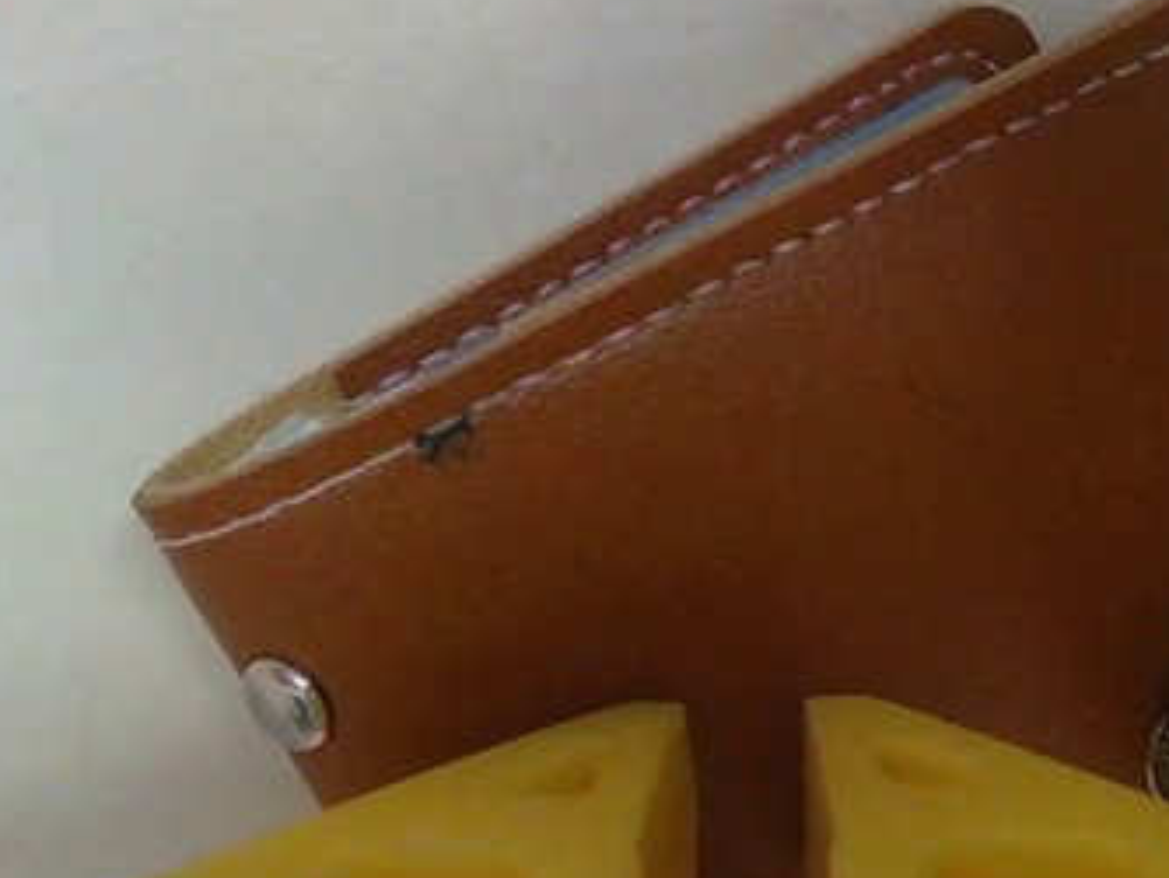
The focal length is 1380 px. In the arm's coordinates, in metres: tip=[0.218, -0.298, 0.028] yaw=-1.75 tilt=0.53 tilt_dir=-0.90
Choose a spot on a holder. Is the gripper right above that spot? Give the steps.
Holder: pixel (890, 463)
Where the gripper would land: (738, 761)
Offset right in the image ≈ 0.011 m
Offset up in the image ≈ 0.020 m
Image right, in the arm's axes = (cos(yaw), sin(yaw)) = (cos(-1.75), sin(-1.75)) = (-0.178, -0.984)
Image up, in the arm's axes = (-sin(yaw), cos(yaw)) = (0.984, -0.178)
Move = offset right × image right + offset up × image up = 0.011 × (-0.178, -0.984) + 0.020 × (0.984, -0.178) = (0.018, -0.014) m
Goal = tip + move = (0.218, -0.298) + (0.018, -0.014) = (0.236, -0.312) m
Length of the move = √(0.018² + (-0.014)²) = 0.023 m
Lined up (within 0.02 m)? 0.023 ≥ 0.02, so no
